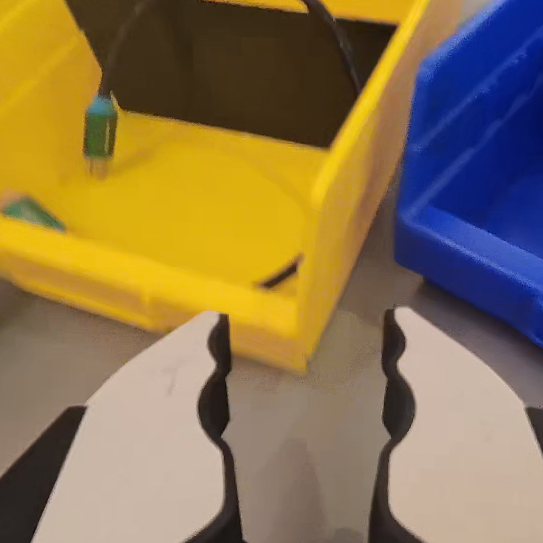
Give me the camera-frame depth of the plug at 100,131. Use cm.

Roughly 29 centimetres.

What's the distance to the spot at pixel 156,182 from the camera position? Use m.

Roughly 0.31 metres.

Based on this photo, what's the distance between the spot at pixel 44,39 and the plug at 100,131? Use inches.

Roughly 2 inches.

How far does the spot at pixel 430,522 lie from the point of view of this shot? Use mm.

Roughly 64 millimetres.

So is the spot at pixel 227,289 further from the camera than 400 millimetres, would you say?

No.

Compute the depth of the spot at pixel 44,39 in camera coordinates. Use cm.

Roughly 30 centimetres.

